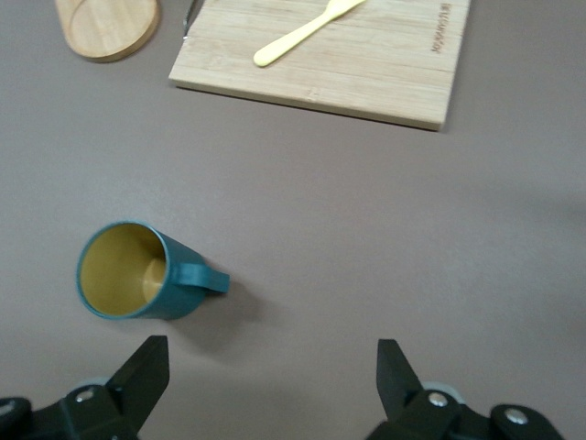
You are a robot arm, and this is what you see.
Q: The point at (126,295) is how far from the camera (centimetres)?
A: Around 34.7 cm.
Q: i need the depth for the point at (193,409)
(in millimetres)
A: That's 338 mm.
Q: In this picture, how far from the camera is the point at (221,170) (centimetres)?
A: Its depth is about 40.8 cm.
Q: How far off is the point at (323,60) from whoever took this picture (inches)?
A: Maybe 16.1 in.
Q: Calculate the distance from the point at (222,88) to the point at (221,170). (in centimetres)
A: About 10.2 cm.
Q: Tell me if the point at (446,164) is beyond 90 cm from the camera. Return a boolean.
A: False
